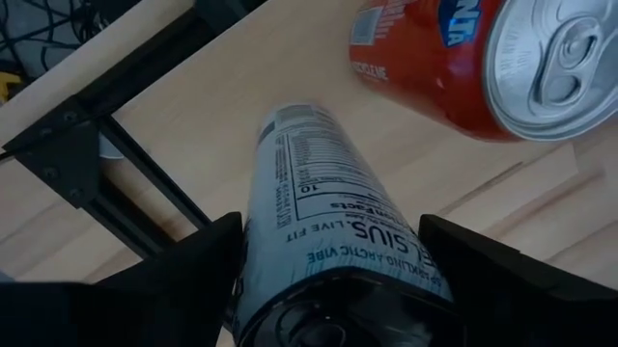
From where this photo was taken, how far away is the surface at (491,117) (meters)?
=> 0.094 meters.
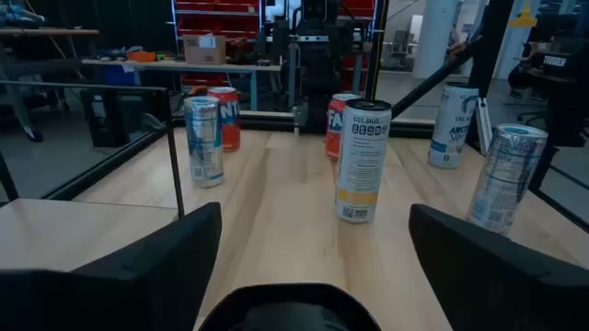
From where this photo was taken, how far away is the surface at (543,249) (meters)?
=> 0.365 meters.
